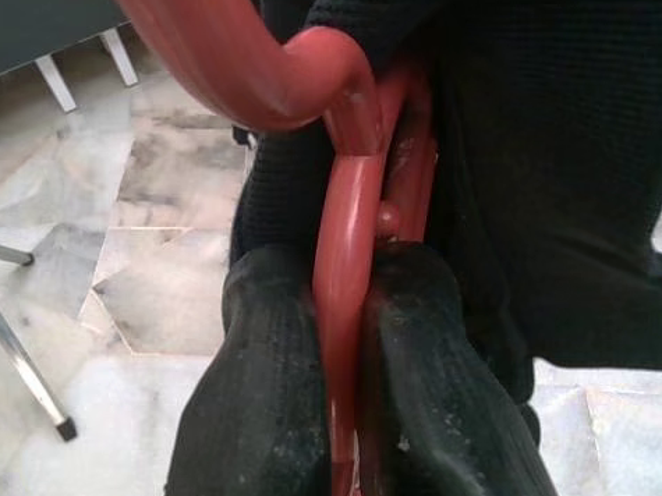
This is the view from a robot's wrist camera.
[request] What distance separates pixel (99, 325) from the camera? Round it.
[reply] Approx. 1.02 m
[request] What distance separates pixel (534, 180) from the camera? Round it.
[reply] Approx. 0.11 m
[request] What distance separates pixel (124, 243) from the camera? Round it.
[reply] Approx. 1.15 m
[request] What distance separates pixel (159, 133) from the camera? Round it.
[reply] Approx. 1.40 m
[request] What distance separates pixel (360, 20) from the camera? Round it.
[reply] Approx. 0.07 m
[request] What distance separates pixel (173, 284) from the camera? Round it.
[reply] Approx. 1.06 m
